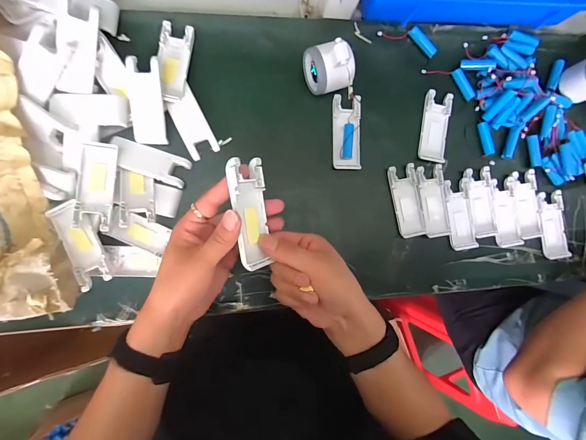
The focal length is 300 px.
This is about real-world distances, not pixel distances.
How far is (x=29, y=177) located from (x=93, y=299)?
0.534ft

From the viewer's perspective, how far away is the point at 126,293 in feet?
1.296

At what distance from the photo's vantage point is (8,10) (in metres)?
0.339

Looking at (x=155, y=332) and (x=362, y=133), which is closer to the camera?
(x=155, y=332)

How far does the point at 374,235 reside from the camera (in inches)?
17.38

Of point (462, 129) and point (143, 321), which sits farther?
point (462, 129)

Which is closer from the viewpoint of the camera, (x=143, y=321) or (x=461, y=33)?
(x=143, y=321)

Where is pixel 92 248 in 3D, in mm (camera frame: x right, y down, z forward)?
(-240, 35, 360)

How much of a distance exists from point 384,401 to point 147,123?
446mm

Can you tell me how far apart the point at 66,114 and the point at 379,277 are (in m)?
0.461

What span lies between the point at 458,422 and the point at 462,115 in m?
0.430

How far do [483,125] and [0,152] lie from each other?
0.631 m

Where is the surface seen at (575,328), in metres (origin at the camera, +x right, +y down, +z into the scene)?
(0.396, 0.153, 0.422)

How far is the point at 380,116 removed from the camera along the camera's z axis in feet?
1.450

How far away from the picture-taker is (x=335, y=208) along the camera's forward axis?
0.437 meters

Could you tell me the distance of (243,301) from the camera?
0.414 metres

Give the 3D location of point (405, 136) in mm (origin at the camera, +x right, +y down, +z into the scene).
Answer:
(169, -125, 451)

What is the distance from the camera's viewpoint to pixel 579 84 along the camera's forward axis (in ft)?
1.587

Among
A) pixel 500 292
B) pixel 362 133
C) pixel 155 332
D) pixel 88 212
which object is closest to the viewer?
pixel 155 332

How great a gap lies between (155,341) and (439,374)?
4.071ft

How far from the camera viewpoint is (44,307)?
327mm

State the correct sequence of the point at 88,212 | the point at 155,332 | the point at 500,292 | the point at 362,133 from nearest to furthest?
1. the point at 155,332
2. the point at 88,212
3. the point at 362,133
4. the point at 500,292

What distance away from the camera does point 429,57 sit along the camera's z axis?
0.457m
